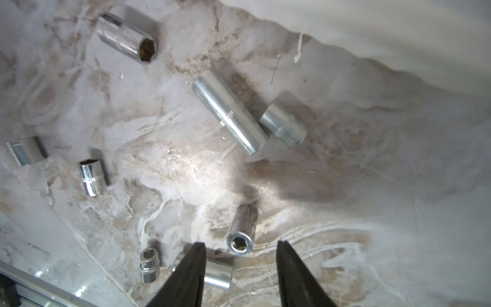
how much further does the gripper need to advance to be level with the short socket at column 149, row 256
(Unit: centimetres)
3.4 centimeters
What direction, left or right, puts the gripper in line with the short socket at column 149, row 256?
Left
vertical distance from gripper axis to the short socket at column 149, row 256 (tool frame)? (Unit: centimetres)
5.6 centimeters down
